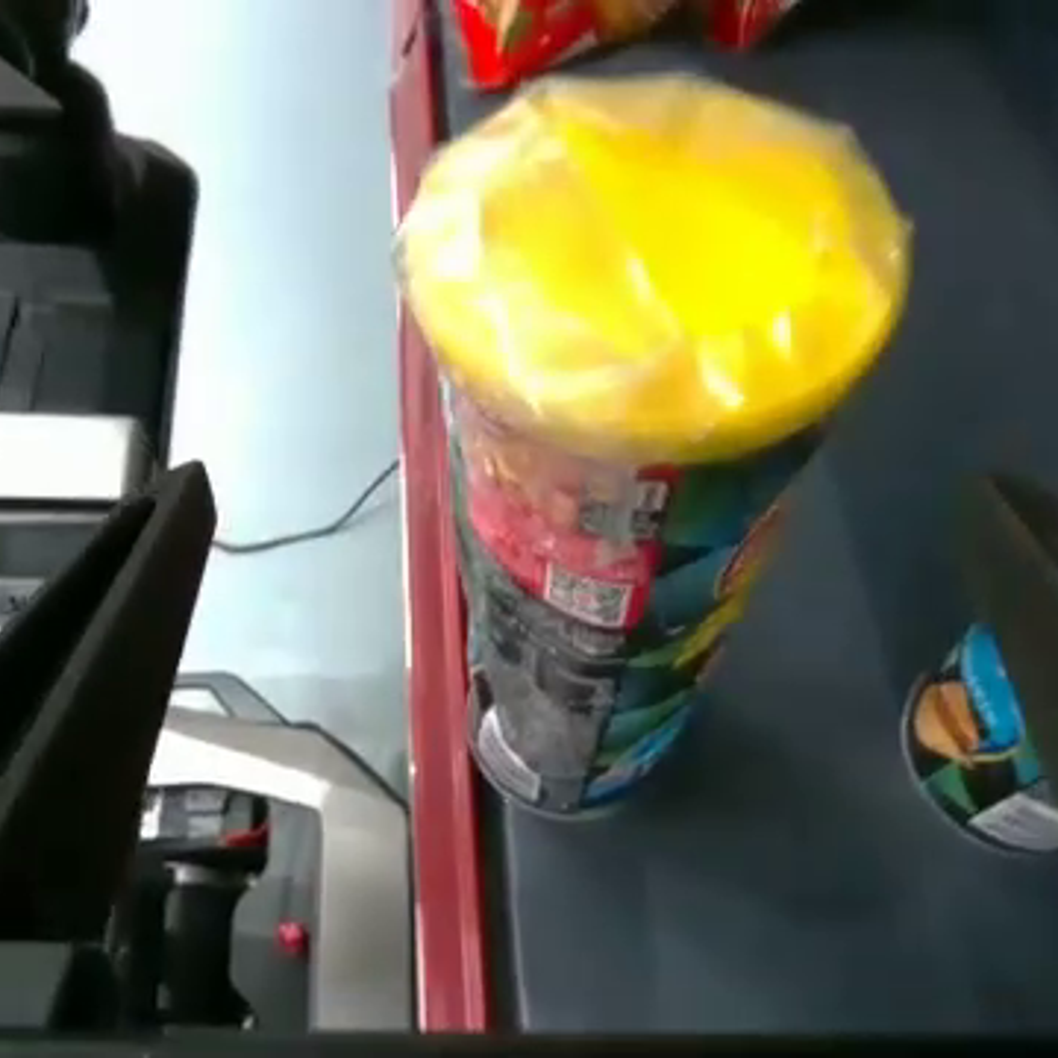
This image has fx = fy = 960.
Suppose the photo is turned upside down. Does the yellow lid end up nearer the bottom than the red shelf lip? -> yes
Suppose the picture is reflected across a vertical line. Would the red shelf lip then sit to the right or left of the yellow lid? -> right
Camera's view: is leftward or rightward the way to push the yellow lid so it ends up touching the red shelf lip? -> leftward
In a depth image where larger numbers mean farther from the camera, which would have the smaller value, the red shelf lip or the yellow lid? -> the yellow lid
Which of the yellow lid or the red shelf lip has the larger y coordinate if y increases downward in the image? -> the red shelf lip
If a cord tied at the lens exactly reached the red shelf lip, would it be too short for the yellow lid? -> no
